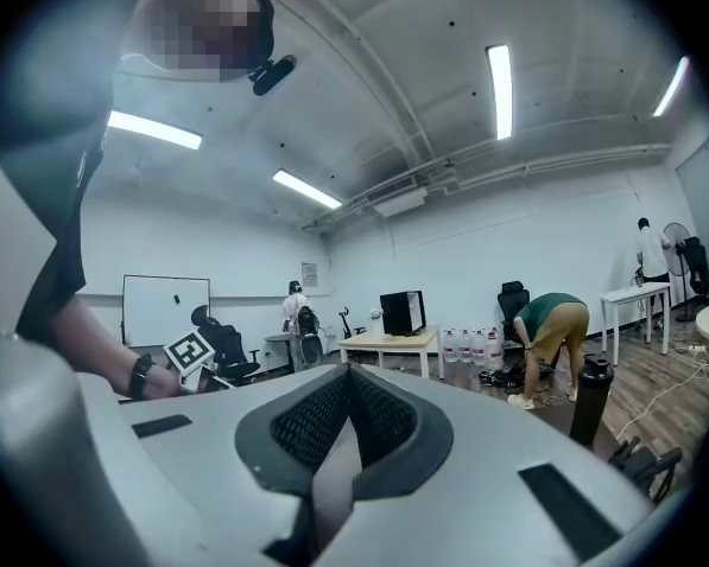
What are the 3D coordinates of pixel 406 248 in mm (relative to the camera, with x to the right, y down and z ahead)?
(1055, -704, 3503)

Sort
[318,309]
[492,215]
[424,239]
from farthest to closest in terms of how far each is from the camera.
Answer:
[318,309] > [424,239] > [492,215]

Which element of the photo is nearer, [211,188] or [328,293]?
[211,188]

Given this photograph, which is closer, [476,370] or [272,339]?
[476,370]

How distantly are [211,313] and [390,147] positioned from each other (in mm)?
3783

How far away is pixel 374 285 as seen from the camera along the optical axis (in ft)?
12.789

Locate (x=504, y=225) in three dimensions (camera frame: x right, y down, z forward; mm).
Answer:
(2502, -943, 2415)

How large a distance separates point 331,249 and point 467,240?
3.182 m

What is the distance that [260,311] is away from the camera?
3.103 meters

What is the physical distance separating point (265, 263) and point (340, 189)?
2119mm

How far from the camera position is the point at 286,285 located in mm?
3601

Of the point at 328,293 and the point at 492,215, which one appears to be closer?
the point at 492,215

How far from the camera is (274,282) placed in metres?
3.378

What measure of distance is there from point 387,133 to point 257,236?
2.890 metres

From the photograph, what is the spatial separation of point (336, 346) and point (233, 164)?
14.425 ft

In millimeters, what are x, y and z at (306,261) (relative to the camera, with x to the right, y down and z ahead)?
(-1116, -516, 4108)

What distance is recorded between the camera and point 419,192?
2.797 metres

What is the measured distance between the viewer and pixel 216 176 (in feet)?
7.315

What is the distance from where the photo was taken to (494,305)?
8.204ft

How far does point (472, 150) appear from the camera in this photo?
224.1cm

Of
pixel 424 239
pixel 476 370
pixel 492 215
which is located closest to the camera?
pixel 476 370

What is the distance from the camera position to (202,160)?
185.3cm

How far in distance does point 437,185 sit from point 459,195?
1.914 ft
